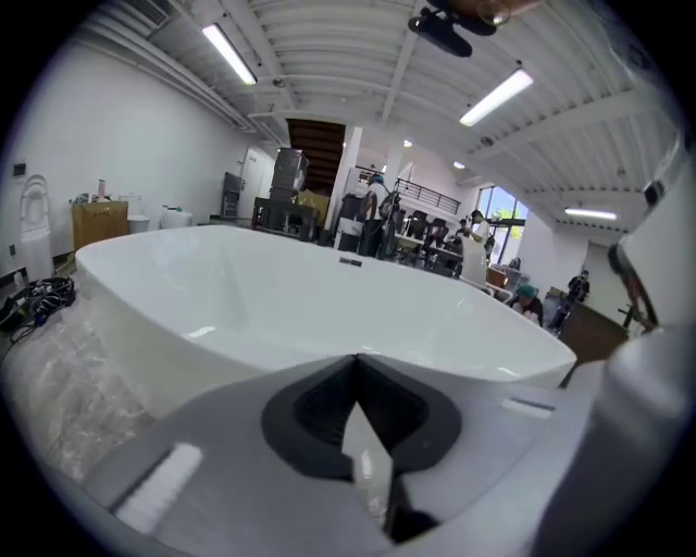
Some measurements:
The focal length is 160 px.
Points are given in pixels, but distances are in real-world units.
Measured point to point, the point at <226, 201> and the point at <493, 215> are 9.54 meters apart.
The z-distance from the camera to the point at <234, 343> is 0.60 meters.
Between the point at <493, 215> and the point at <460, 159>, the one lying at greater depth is the point at <493, 215>.
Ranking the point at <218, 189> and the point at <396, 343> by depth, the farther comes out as the point at <218, 189>.
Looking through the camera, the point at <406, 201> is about 7.69 meters away.
